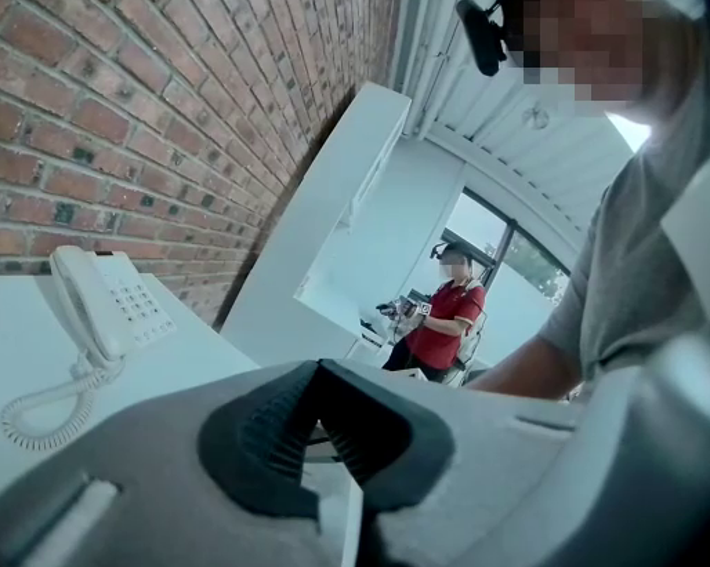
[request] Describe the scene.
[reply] A tilted view from a gripper shows a room with a brick wall, a white surface holding a corded phone, and tall windows at the back. One person in grey is close by on the right, and another in a red top stands farther back holding some equipment. Both faces are pixelated.
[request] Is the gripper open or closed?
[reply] It looks partly open, with the tips close together.
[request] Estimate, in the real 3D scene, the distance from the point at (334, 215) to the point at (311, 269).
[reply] 26.7 centimeters
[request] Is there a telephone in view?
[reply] Yes, a white corded one.
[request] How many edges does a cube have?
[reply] Twelve edges.
